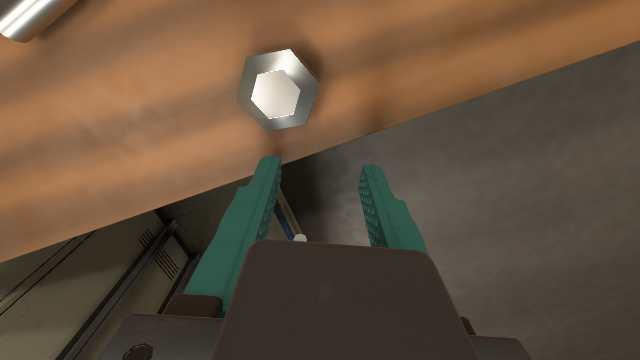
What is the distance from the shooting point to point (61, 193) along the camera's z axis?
0.607 ft

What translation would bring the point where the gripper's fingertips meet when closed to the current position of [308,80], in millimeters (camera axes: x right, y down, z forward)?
(-6, -43, -28)

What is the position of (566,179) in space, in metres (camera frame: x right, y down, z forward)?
(0.864, -0.002, 1.049)

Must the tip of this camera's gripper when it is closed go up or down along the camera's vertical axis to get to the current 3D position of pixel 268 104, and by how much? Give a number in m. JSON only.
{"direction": "up", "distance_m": 0.032}

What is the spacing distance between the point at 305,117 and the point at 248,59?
0.122ft

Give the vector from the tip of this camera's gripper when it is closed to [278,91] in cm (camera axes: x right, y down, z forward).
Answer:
(-2.0, -3.8, -2.9)

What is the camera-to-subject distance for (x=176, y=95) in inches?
6.22

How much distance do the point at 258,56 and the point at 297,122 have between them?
0.04 m

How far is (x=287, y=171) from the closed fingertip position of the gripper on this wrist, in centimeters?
87.9

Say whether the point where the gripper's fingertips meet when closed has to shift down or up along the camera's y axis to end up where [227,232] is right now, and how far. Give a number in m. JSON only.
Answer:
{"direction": "down", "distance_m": 0.021}

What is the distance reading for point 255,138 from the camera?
169 millimetres

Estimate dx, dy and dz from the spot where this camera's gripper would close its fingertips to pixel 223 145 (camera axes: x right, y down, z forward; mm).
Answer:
(-55, -16, 2)

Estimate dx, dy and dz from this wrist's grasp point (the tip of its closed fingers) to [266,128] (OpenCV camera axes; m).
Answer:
(-0.028, -0.023, -0.017)

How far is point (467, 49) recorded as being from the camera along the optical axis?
0.484 ft

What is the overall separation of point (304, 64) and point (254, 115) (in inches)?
1.36

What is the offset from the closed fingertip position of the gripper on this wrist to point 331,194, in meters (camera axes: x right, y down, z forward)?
(0.041, 0.056, 0.912)

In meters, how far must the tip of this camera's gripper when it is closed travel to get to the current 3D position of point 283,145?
0.03

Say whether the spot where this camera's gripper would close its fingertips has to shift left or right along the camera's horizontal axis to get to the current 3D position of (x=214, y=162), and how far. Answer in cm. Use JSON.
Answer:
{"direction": "left", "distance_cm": 6.2}

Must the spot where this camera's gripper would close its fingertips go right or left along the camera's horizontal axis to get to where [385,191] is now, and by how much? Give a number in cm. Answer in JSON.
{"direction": "right", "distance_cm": 3.0}

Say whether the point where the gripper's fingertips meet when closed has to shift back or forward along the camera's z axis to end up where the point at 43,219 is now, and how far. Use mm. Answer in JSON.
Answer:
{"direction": "forward", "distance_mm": 25}
